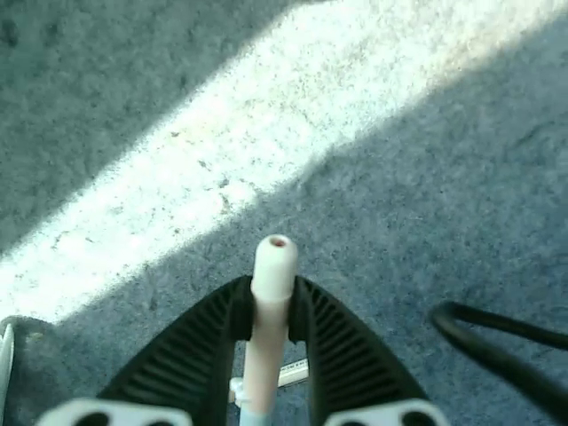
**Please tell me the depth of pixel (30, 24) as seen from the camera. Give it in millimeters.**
approx. 208mm

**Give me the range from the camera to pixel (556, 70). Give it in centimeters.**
approx. 18.0cm

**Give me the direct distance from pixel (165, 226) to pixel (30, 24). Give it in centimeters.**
approx. 12.6cm

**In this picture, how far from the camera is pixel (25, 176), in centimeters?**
approx. 23.5cm

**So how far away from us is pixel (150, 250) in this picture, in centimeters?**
approx. 23.7cm

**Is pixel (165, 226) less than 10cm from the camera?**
no

